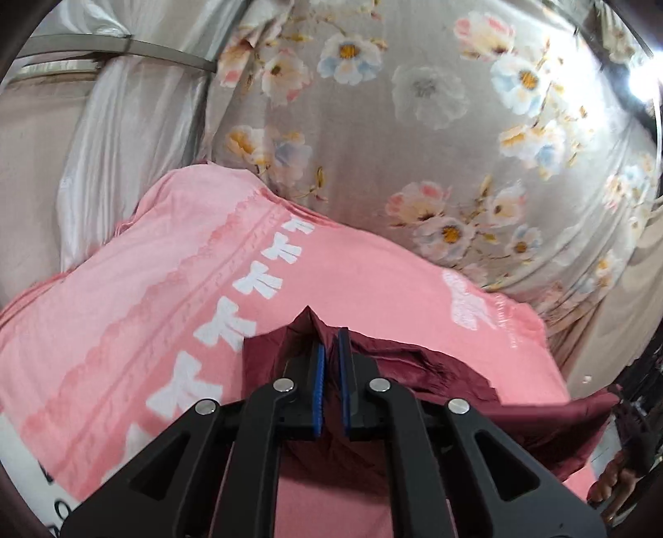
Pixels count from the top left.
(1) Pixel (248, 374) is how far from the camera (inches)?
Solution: 13.2 inches
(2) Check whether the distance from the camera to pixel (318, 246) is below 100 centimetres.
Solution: yes
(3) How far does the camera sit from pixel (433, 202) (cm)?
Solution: 71.9 centimetres
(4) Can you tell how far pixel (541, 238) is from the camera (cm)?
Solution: 70.8 centimetres
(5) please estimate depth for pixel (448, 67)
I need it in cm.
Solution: 45.8 centimetres
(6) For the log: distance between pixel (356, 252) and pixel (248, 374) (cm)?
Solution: 50.0 centimetres
